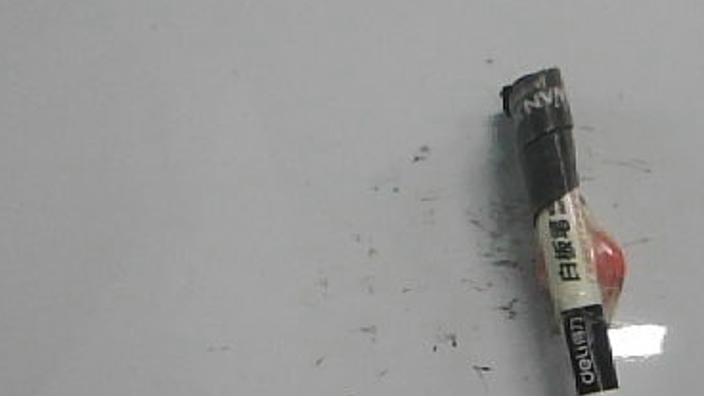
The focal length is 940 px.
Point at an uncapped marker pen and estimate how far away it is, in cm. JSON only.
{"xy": [571, 280], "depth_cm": 30.0}
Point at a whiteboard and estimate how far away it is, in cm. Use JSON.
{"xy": [58, 196], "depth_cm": 35.0}
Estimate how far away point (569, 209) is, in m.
0.30
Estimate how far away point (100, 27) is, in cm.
35.5
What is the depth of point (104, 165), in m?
0.35
